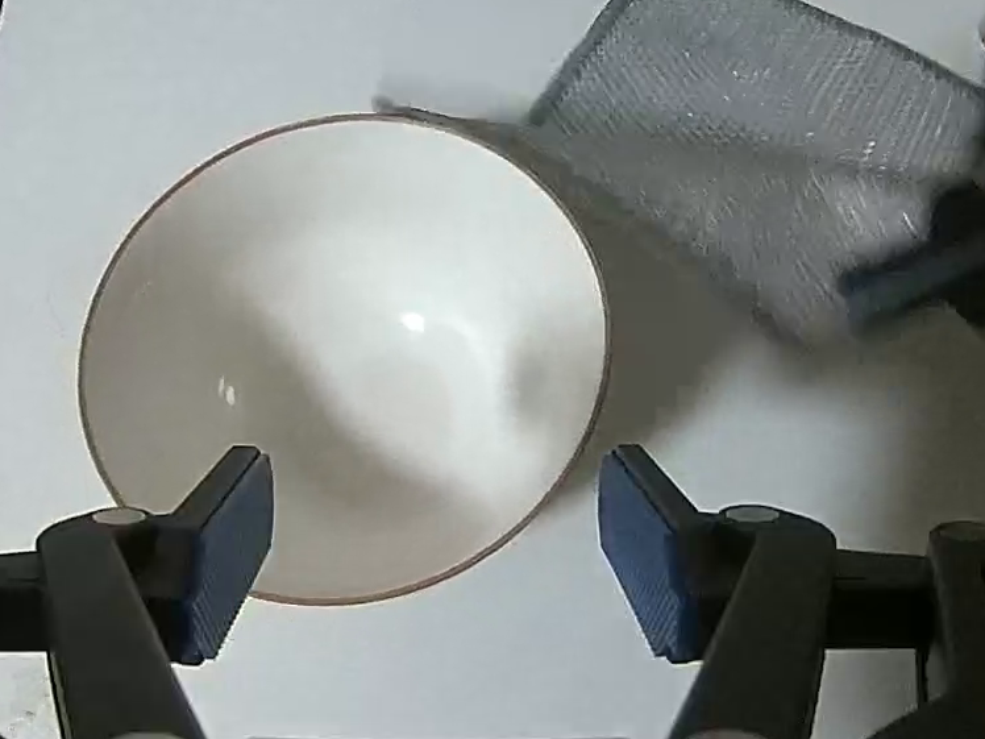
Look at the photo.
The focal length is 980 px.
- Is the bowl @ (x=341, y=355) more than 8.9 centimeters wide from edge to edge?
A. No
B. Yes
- B.
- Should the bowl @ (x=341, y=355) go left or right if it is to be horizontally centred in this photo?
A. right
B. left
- A.
